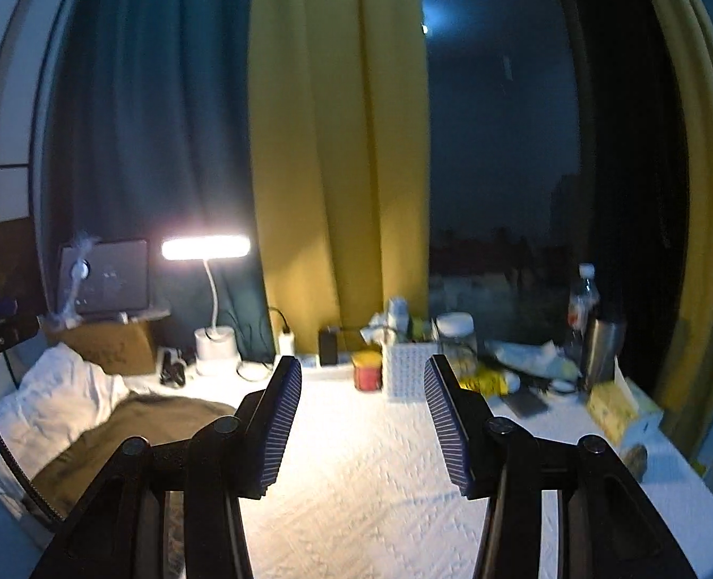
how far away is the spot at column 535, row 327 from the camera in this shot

about 33.3 inches

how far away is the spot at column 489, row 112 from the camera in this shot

about 29.6 inches

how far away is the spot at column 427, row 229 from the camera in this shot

about 21.2 inches

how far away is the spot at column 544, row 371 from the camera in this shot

about 19.9 inches

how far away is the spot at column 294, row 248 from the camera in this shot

about 23.4 inches

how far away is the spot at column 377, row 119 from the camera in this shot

about 19.4 inches

